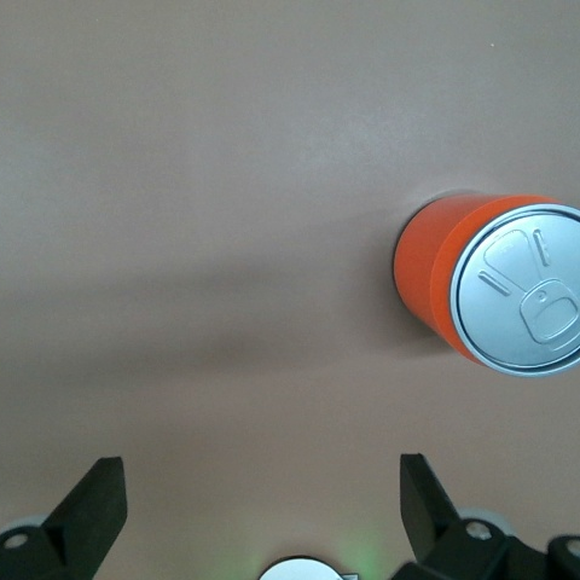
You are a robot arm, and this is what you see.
<question>Tell me the distance from the camera to the grey lid located at (537, 293). (in cm) Answer in a sentence.</question>
<answer>In camera coordinates, the grey lid located at (537, 293) has a depth of 44.0 cm.</answer>
<question>sideways offset the grey lid located at (537, 293) vs gripper
(in cm) Answer in a sentence.</question>
<answer>For the fingers to line up with the grey lid located at (537, 293), the hand should shift 24.3 cm to the right.</answer>
